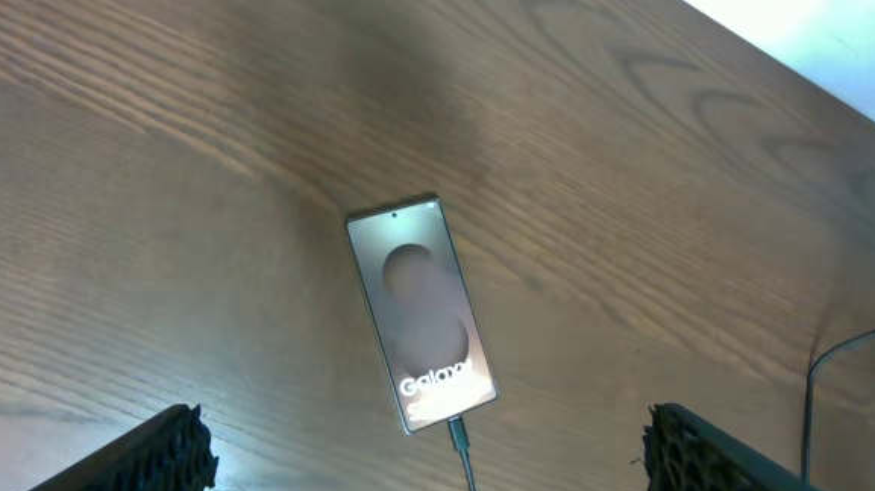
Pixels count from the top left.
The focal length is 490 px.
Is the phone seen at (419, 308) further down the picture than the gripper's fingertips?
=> no
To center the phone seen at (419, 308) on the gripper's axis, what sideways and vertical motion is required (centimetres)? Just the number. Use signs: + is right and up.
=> [-0.4, -12.1]
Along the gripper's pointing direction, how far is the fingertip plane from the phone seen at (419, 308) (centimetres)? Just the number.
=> 24.4
